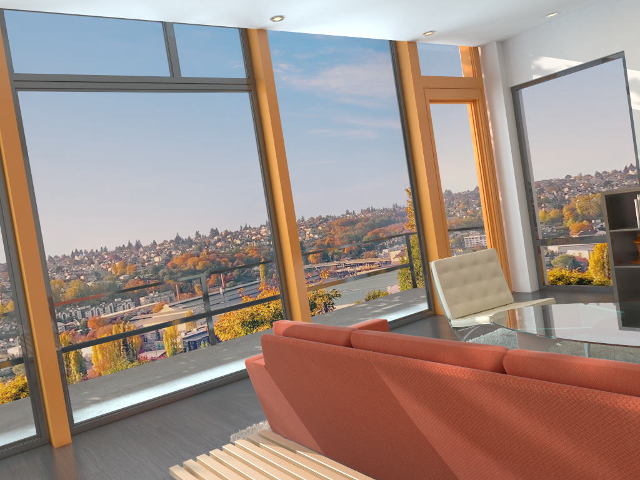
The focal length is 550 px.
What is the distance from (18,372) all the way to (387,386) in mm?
3147

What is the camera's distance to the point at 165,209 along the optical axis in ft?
15.5

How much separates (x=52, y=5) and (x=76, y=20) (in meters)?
0.39

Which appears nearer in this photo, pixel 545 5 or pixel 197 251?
pixel 197 251

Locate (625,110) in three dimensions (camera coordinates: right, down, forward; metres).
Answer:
(3.26, -1.33, 5.93)

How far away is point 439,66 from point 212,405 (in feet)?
15.4

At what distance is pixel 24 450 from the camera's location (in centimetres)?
399

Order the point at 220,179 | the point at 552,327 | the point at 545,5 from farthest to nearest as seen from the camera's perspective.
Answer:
1. the point at 545,5
2. the point at 220,179
3. the point at 552,327

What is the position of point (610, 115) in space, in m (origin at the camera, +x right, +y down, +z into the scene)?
(3.18, -1.30, 6.05)

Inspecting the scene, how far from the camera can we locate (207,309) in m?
4.89

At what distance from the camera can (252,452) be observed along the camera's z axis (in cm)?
249

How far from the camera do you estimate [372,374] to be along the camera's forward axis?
2.13 metres

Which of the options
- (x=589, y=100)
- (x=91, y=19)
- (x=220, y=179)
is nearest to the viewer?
(x=91, y=19)

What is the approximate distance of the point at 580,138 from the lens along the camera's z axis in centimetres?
636

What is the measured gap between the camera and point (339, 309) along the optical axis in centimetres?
573

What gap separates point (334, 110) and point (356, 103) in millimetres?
327

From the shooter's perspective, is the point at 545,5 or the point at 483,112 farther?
the point at 483,112

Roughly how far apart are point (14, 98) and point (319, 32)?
2836 mm

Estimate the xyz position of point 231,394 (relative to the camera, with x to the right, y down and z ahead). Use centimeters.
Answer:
(-73, 132, 458)

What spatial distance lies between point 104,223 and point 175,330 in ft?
3.51

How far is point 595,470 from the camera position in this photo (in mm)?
1465

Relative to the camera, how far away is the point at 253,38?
204 inches

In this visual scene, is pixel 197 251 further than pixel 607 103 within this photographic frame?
No
